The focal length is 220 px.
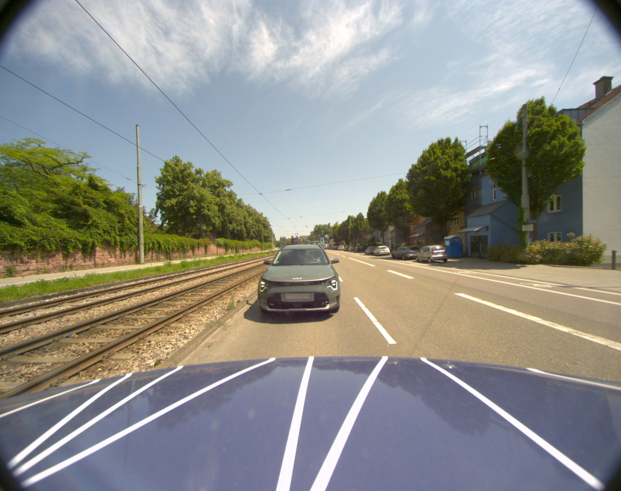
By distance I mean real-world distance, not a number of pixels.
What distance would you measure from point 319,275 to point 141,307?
5.65 metres

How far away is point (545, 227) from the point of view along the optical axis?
662 inches

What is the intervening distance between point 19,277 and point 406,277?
19004 millimetres

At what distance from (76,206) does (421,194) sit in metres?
29.3

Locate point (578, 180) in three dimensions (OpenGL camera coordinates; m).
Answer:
(17.91, 4.52, -14.61)

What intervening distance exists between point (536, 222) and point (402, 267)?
30.1 feet

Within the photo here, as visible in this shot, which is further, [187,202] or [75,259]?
[187,202]

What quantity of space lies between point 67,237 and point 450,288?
2010 cm

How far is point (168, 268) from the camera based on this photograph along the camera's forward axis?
14.6m

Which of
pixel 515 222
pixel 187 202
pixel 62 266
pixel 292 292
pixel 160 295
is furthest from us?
pixel 187 202

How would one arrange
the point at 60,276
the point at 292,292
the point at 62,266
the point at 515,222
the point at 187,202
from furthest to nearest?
the point at 187,202 → the point at 515,222 → the point at 62,266 → the point at 60,276 → the point at 292,292

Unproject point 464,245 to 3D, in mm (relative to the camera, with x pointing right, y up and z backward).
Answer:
(15818, 301, -22547)

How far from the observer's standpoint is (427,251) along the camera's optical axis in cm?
1907

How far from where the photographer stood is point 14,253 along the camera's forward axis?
10.6 metres

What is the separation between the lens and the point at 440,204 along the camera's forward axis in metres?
24.0

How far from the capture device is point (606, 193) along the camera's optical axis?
14.4 meters

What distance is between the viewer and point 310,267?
637 cm

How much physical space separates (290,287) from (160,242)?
21829 millimetres

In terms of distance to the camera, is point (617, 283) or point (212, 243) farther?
point (212, 243)

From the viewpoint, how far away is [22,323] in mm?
5399

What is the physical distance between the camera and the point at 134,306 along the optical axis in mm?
6769

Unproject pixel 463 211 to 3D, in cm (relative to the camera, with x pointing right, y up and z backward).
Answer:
(1732, 421, -2493)

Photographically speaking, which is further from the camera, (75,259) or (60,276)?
(75,259)
